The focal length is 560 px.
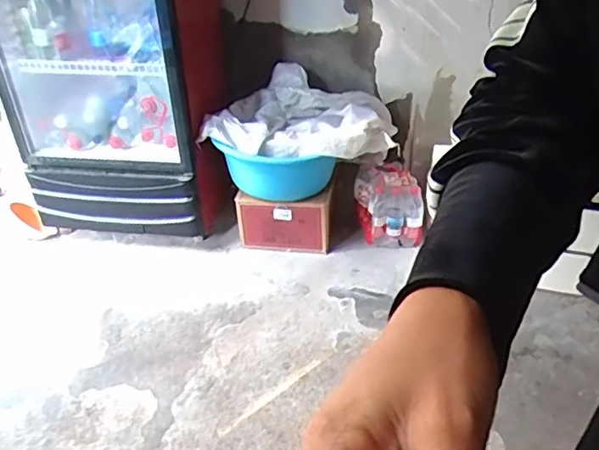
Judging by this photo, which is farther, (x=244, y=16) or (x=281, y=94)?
(x=281, y=94)

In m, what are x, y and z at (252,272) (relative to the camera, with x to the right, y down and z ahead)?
(-0.149, 0.149, 1.762)

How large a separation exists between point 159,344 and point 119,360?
4.43 inches

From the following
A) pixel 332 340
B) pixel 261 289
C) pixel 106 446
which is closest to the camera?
pixel 106 446

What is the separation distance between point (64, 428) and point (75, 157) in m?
0.858

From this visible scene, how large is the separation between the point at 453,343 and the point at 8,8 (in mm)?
2835

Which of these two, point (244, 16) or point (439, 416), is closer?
point (439, 416)

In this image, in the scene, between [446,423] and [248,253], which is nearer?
[446,423]

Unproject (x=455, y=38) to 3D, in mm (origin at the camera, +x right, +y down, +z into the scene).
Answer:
(464, -555, 1658)

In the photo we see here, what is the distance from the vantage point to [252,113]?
5.906 feet

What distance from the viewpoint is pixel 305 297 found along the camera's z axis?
1662 mm

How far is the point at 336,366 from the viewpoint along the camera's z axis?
1.432 meters

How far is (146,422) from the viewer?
1.314 meters

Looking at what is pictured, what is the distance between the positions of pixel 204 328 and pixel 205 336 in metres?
0.031

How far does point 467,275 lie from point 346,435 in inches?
3.34

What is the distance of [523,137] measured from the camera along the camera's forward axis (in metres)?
0.308

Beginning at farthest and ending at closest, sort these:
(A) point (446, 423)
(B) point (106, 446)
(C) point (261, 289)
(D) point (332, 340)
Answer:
1. (C) point (261, 289)
2. (D) point (332, 340)
3. (B) point (106, 446)
4. (A) point (446, 423)

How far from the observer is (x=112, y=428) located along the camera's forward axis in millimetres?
1305

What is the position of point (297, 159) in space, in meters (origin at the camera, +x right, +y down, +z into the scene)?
(-0.006, -0.187, 1.580)

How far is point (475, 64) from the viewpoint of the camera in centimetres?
171.7

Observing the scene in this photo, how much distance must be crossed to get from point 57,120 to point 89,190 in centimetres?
23.4

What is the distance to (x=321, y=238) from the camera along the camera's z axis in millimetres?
1744

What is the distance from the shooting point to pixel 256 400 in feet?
4.461
